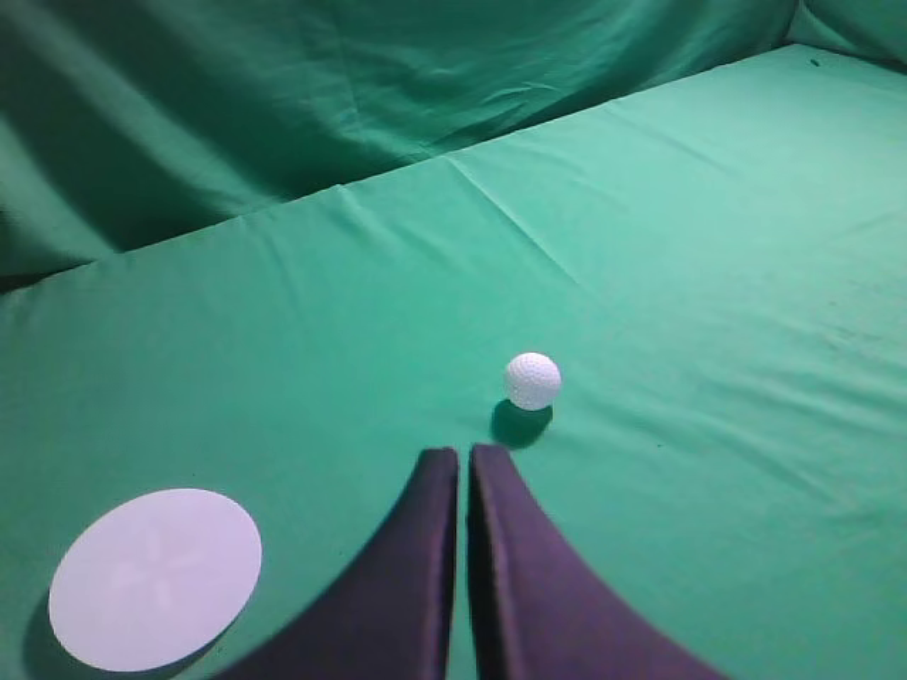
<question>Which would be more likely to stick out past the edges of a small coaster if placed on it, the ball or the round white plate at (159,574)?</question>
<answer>the round white plate</answer>
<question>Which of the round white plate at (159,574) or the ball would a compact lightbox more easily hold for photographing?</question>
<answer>the ball</answer>
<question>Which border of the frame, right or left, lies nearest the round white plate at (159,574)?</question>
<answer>left</answer>
